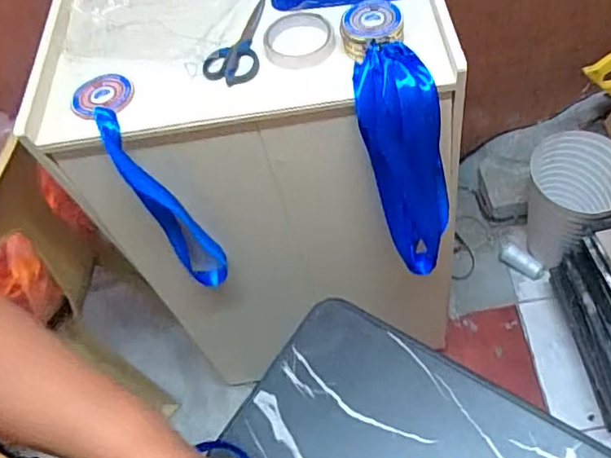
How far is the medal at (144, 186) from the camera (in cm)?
80.8
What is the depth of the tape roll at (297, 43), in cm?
73.4
